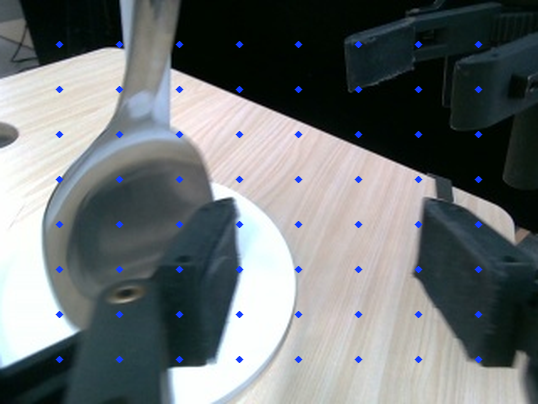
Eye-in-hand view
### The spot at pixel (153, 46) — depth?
Roughly 15.4 cm.

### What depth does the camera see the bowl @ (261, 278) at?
Roughly 27.6 cm.

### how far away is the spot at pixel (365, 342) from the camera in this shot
Roughly 26.3 cm.

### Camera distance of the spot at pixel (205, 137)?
Roughly 41.4 cm.

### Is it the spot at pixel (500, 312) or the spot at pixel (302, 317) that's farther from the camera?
The spot at pixel (302, 317).

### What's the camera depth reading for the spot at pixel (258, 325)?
Roughly 24.8 cm.

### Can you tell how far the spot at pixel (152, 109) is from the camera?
Roughly 17.3 cm.

